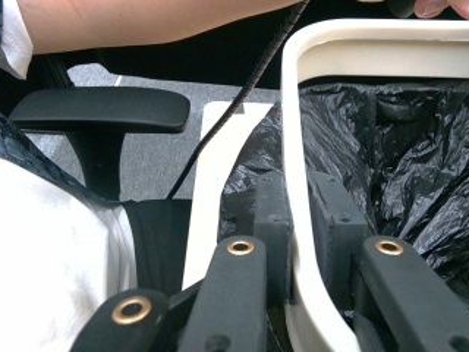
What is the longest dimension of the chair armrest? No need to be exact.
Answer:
I'd guess 11 in.
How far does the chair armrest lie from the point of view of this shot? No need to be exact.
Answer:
The camera is 19 in from the chair armrest.
